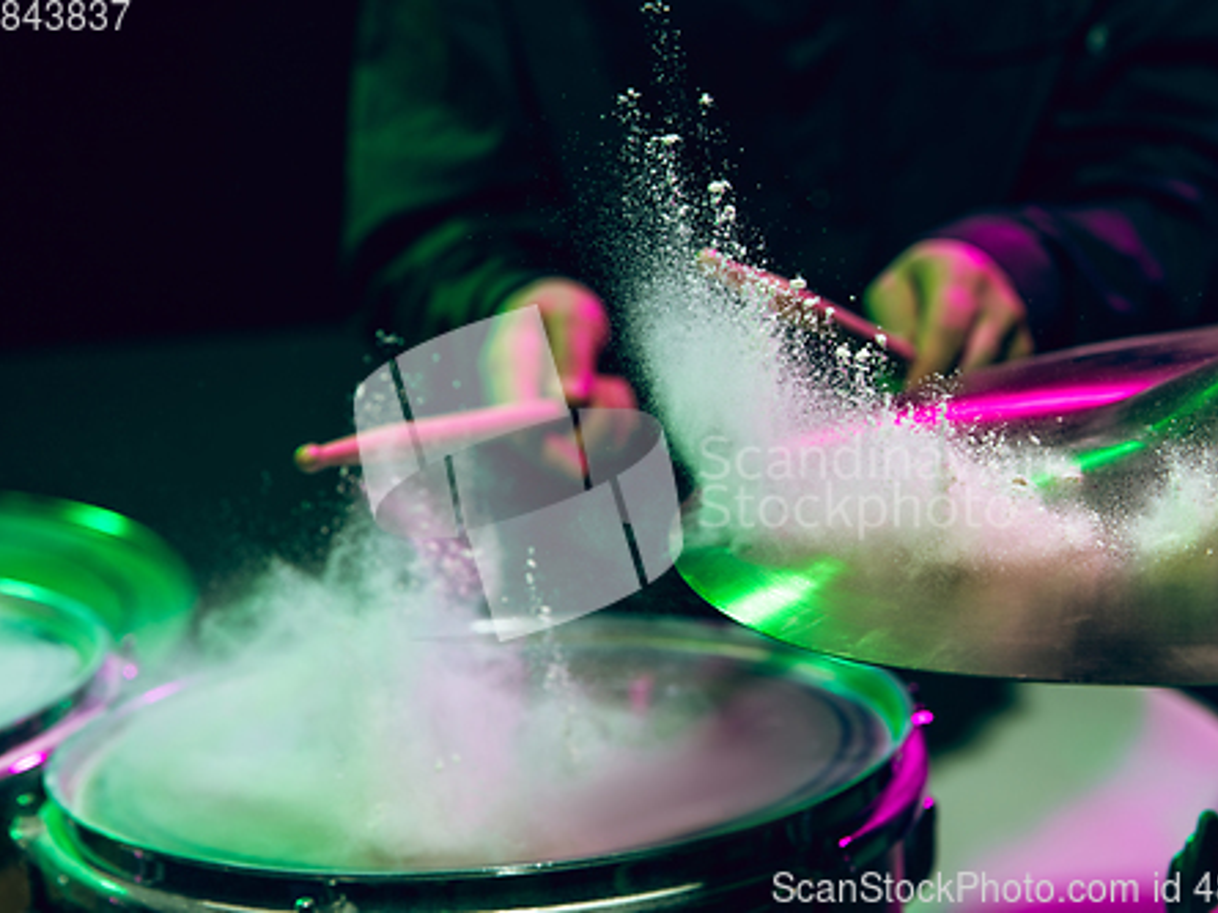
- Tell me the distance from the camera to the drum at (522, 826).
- Approximately 64.5 centimeters.
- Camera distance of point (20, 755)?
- Approximately 67.3 centimeters.
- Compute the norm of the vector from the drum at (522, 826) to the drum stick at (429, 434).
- Approximately 18.6 centimeters.
